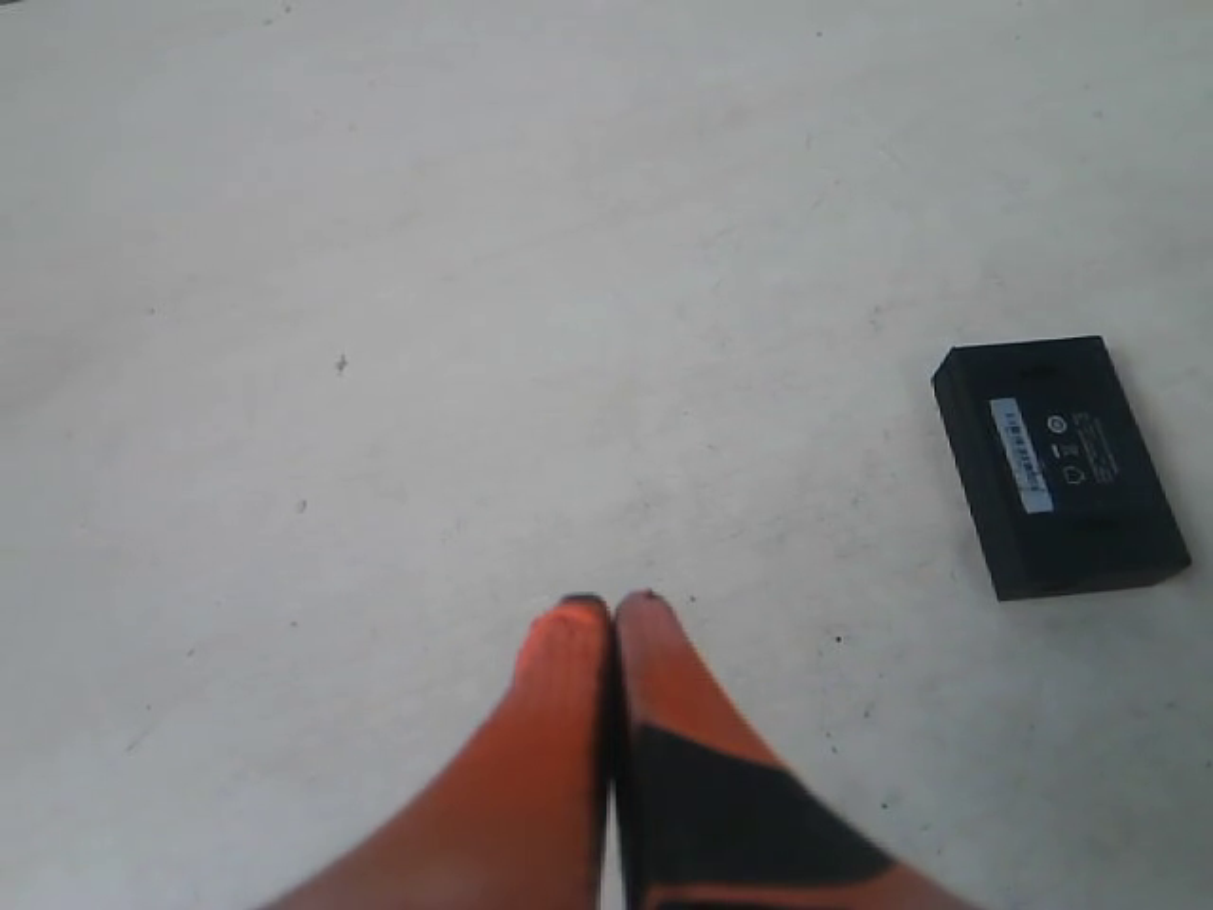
[request] How broad is the black network box?
[reply] 2 inches
[request] What is the longest measurement of the black network box?
[reply] 3 inches
[request] Give me the depth of the black network box.
[reply] 12 inches
